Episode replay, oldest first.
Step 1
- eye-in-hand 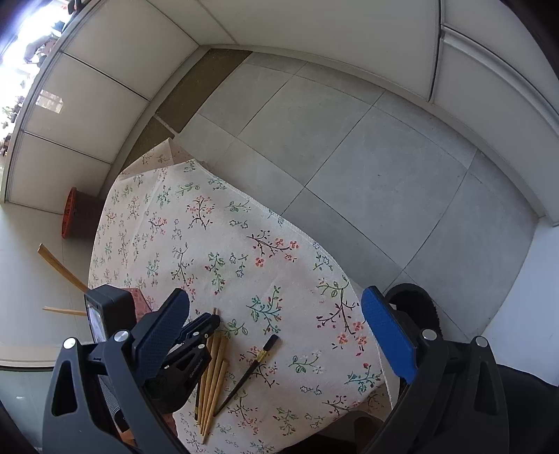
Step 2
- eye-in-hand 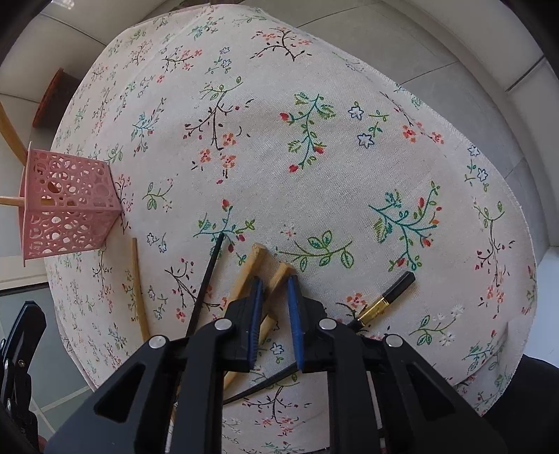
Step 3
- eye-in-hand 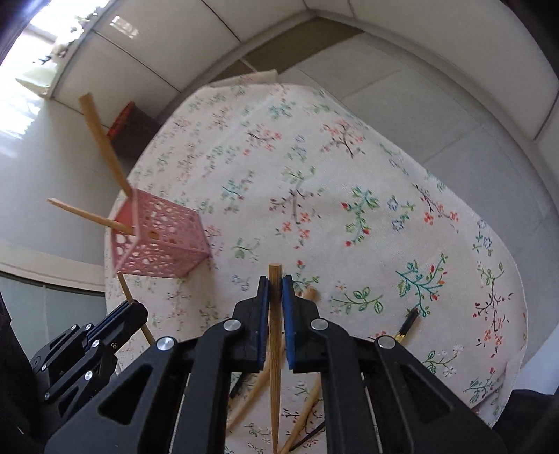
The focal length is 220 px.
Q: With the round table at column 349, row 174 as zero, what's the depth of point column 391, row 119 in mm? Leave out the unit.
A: 249
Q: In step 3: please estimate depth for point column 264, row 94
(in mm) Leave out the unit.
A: 285
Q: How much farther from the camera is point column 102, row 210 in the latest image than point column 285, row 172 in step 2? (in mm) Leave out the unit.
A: 523
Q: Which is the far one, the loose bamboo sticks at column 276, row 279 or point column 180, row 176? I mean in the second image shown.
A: point column 180, row 176
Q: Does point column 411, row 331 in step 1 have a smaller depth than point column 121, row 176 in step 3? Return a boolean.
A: true
